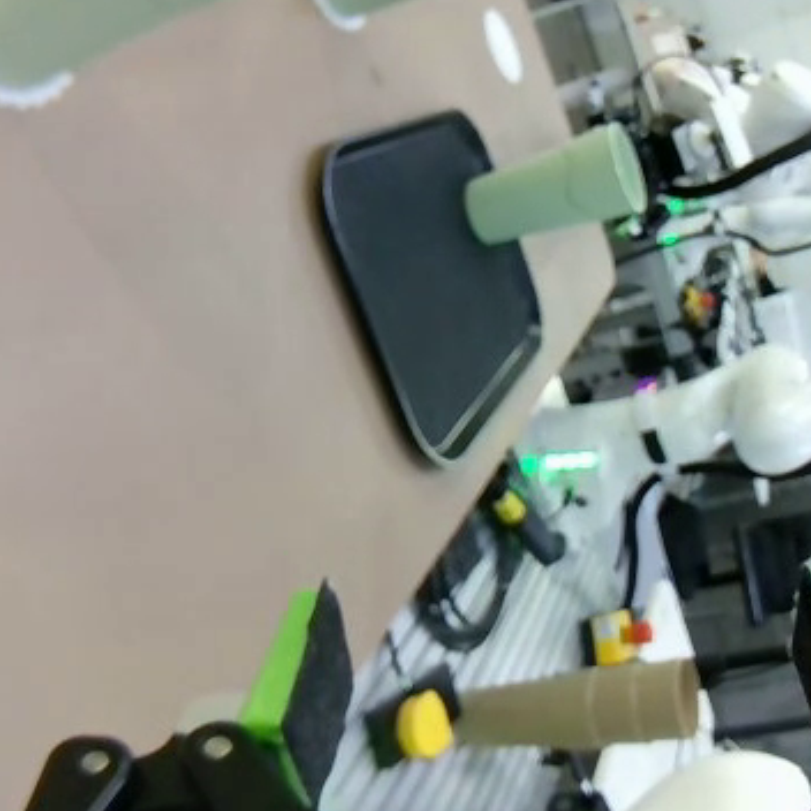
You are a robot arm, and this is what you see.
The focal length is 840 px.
<question>Direction in the image for moving the pale green cup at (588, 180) to the cardboard tube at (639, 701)? Answer up or down.</question>
<answer>Down.</answer>
<question>Assuming the camera doesn't move, which way should the pale green cup be pushed sideways so it sits in the horizontal centre of the image?</question>
<answer>Left.</answer>
<question>Assess: is the pale green cup too wide for a finger spread of 10 cm?</question>
<answer>No.</answer>
<question>In which horizontal direction must the cardboard tube be translated to be centred in the frame?</question>
<answer>Left.</answer>
